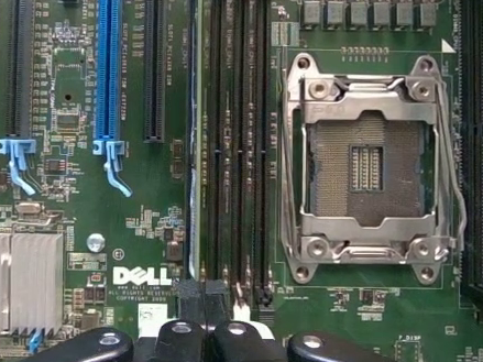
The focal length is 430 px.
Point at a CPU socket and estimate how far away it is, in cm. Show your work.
Pixel: (366, 190)
Edge pixels: (368, 75), (368, 263)
Apparent size = 263 − 75 = 188 px
Real size ≈ 8.4 cm
Depth = focal length × real size / apparent size = 430 × 8.4 / 188 = 19.2 cm
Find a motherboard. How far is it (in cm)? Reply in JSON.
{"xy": [151, 77], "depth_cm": 19.0}
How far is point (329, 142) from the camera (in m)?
0.194
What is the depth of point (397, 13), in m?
0.193
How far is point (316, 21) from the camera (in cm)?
19.4
